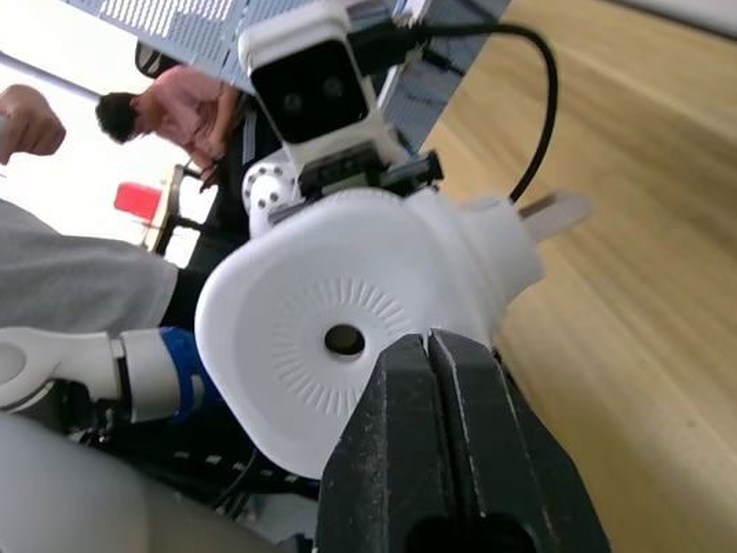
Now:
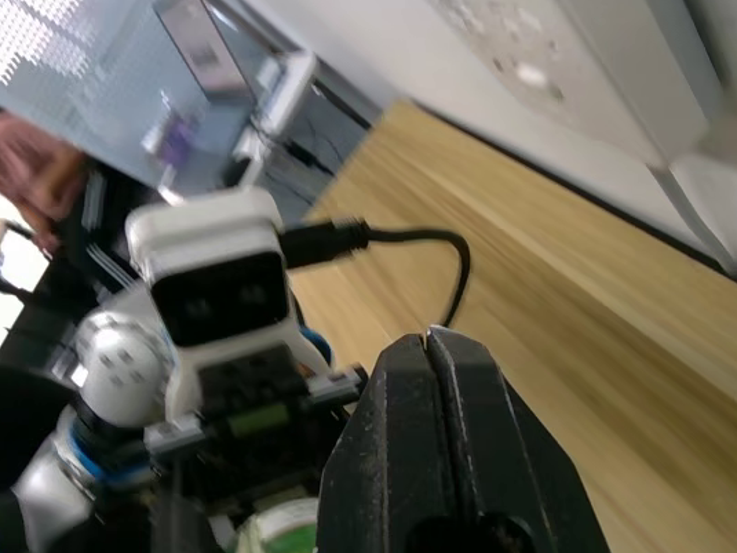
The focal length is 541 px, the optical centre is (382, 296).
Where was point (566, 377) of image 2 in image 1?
[701, 224]
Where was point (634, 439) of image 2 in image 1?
out of view
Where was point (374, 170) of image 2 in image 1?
[505, 56]
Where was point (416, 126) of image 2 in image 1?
[548, 3]
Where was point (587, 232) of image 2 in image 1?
[729, 77]
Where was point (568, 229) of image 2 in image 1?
[708, 78]
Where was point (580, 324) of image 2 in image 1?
[718, 172]
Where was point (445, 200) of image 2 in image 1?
[578, 73]
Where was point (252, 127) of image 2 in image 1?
hidden
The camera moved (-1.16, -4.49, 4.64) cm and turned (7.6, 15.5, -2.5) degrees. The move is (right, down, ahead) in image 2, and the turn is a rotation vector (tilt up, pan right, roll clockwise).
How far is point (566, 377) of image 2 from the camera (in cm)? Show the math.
Match in image 1: (701, 224)
Lens distortion: small
Without the rotation = (701, 224) rotated by (-7.6, -15.5, 2.5) degrees = (527, 310)
Parallax in y = 310 - 377 = -67 px
Pixels from centre = 310 - 296 = 14 px
Depth = (focal length × move down - pixels from centre × move ahead) / parallax = (541 × (-4.49) - 14 × 4.64) / (-67) = (-2429.09 - 64.96) / (-67) = -2494.05 / (-67) = 37.2 cm
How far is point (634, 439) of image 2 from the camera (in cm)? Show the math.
Match in image 1: out of view, so can't triangulate
Depth ≈ 31.8 cm
